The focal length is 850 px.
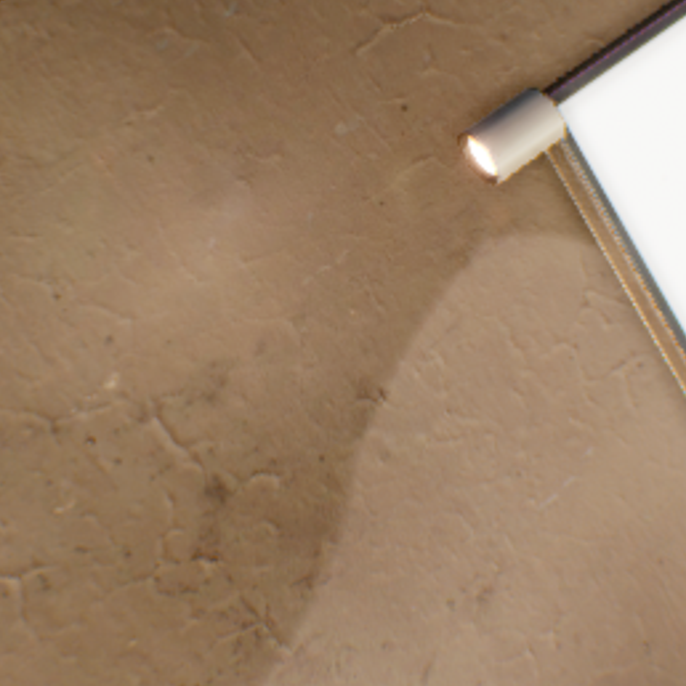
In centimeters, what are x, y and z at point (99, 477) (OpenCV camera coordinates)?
(-109, 57, 396)

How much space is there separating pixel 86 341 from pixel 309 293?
3.41ft

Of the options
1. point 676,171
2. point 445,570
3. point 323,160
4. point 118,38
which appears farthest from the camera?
point 445,570

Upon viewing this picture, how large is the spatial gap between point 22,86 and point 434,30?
6.39ft

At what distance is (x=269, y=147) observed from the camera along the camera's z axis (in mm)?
3881

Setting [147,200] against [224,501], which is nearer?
[147,200]

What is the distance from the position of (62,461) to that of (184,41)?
195cm

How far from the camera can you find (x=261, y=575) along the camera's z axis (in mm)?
4264

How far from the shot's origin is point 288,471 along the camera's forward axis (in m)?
4.21

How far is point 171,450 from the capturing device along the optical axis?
4027 mm

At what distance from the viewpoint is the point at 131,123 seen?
3687 millimetres

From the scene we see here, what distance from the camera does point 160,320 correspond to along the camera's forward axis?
3.90m

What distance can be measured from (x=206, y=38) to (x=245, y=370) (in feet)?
5.09

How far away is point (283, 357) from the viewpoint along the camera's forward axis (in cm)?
409

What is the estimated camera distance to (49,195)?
12.0 feet

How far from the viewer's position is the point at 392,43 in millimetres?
3945

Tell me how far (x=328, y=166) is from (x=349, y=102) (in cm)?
32

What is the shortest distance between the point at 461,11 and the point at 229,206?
1.50 m

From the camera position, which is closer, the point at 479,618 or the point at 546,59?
the point at 546,59

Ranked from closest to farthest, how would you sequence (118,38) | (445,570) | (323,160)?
1. (118,38)
2. (323,160)
3. (445,570)

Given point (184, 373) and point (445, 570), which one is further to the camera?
point (445, 570)

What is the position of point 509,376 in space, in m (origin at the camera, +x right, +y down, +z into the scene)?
(0.84, 0.14, 4.45)

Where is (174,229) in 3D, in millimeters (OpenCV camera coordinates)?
(-775, -532, 3834)
